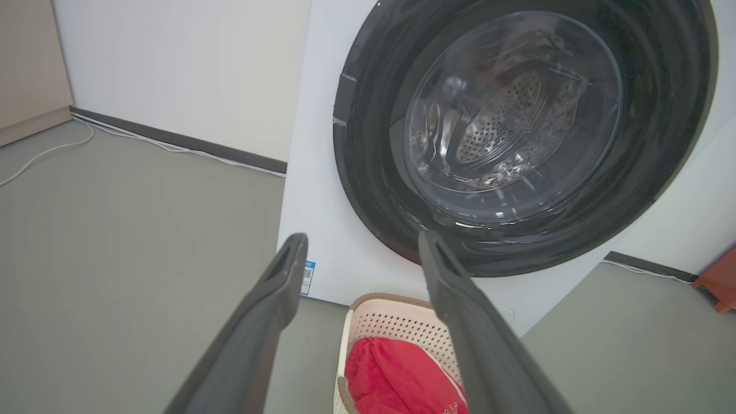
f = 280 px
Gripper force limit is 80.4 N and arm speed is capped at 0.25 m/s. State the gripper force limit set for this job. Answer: The gripper force limit is 80.4 N.
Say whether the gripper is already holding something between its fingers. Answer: No, nothing is gripped.
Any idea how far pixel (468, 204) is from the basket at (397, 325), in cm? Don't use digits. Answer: Twenty-seven centimetres
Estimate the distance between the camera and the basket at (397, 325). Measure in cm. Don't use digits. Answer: Fifty-four centimetres
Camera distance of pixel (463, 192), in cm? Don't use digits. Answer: Forty-six centimetres
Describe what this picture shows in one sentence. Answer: A two-fingered gripper points toward a white front-loading washing machine with a dark round door, with a cream basket holding red fabric on the grey floor in front of it.
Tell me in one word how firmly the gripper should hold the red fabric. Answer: Gently
